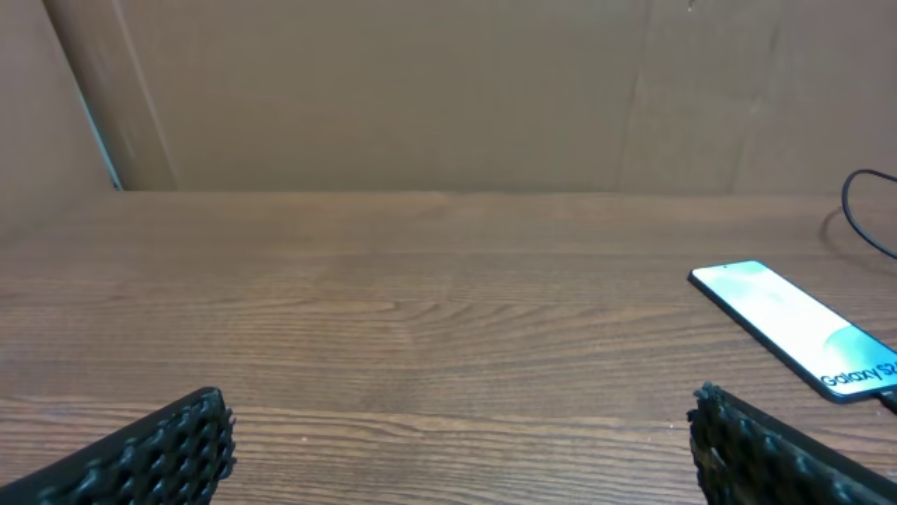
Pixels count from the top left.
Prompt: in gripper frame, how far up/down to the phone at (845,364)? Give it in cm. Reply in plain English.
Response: The gripper's vertical error to the phone at (845,364), expressed in its own frame, is 13.7 cm down.

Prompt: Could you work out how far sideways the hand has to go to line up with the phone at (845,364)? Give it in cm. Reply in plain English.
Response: The lateral offset of the phone at (845,364) from the gripper fingertips is 28.0 cm to the right.

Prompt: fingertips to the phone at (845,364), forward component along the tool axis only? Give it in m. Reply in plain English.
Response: The axial distance from the jaws to the phone at (845,364) is 0.181 m.

